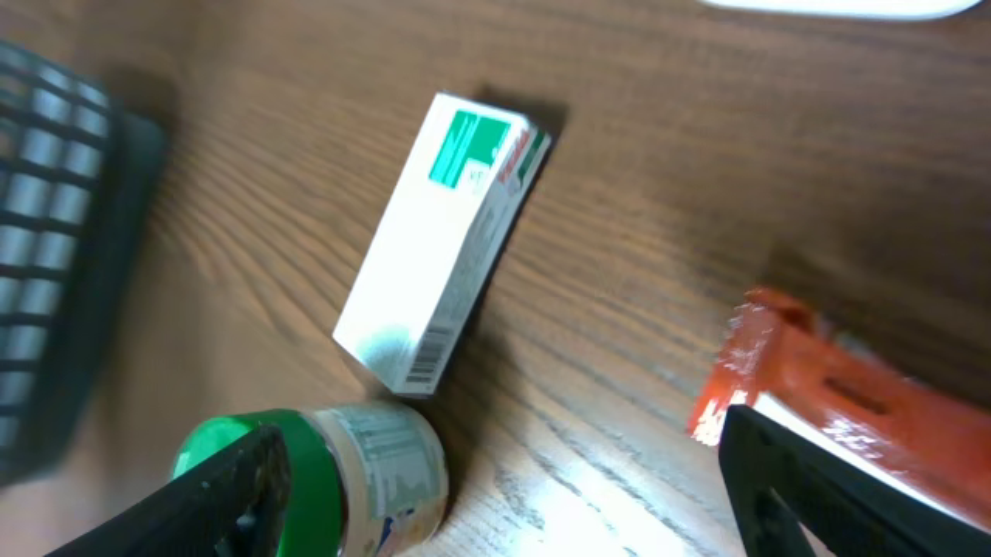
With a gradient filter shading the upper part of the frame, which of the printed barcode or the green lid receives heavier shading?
the printed barcode
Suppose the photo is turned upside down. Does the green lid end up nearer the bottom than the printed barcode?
no
